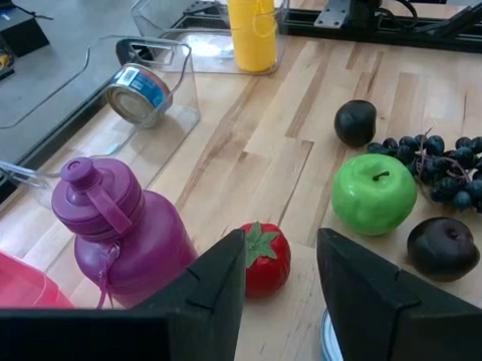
Q: Seen from in front of a backlit sign showing this photo, does the red tomato at pixel x=267, y=246 appear to the right or left of the green apple?
A: left
Q: Should a person facing the camera turn right to look at the purple bottle at pixel x=134, y=246?
A: yes
Q: If a divider were set up midway between the green apple and the purple bottle at pixel x=134, y=246, which compartment would the green apple end up in, from the camera's view: right or left?
A: right
Q: After mirroring the image top-to-bottom, which would appear higher, the purple bottle at pixel x=134, y=246 or the green apple?
A: the purple bottle
